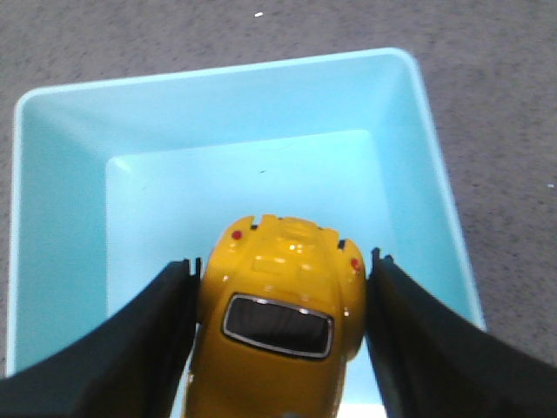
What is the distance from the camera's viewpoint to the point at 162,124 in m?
0.309

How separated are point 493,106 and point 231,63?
0.736 feet

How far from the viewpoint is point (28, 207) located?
0.247 metres

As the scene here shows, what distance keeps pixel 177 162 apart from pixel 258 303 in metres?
0.270

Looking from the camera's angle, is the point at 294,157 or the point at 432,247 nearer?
the point at 432,247

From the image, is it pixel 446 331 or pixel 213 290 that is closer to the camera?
pixel 446 331

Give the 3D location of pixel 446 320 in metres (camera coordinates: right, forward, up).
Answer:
(0.032, 0.083, -0.025)

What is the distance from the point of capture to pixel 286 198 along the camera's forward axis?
0.339 m

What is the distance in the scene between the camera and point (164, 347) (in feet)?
0.306

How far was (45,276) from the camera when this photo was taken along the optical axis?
25.3cm

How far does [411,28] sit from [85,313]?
346 millimetres

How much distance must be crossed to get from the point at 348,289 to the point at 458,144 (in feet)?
0.916

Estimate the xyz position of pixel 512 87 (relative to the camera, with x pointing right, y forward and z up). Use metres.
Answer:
(0.194, 0.359, 0.085)

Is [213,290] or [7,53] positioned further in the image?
[7,53]

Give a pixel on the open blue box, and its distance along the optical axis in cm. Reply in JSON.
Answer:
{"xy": [226, 105], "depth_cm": 29.2}

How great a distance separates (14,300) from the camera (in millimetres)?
228

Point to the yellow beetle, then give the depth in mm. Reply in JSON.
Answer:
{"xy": [261, 371], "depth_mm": 95}

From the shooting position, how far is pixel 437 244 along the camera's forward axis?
247 mm

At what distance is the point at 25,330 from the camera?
230 mm
